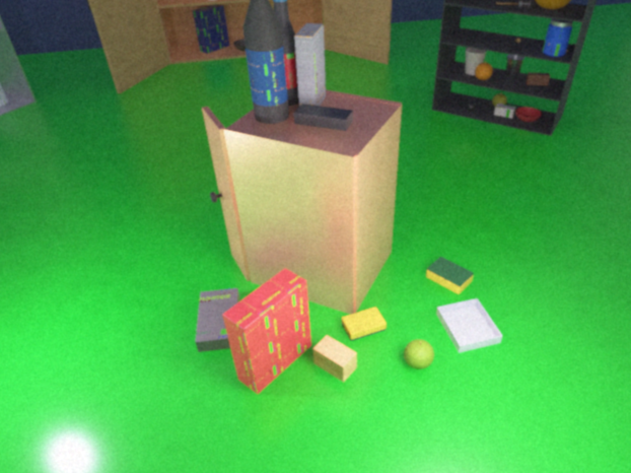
1. How far is the sponge at pixel x=449, y=274 from where the picture was taken? Roughly is fine.
Close to 1.28 meters.
2. How far is the block at pixel x=324, y=117 from where the picture was taken? Roughly is fine.
Close to 1.05 meters.
3. How far is the surface at x=495, y=290 from where the picture was taken? Roughly is fine.
Close to 1.27 meters.
4. How far is the box at pixel x=212, y=319 from where the picture was taken? Roughly is fine.
Close to 1.19 meters.
5. How far is the tray at pixel x=469, y=325 from where the picture was taken? Roughly is fine.
Close to 1.18 meters.
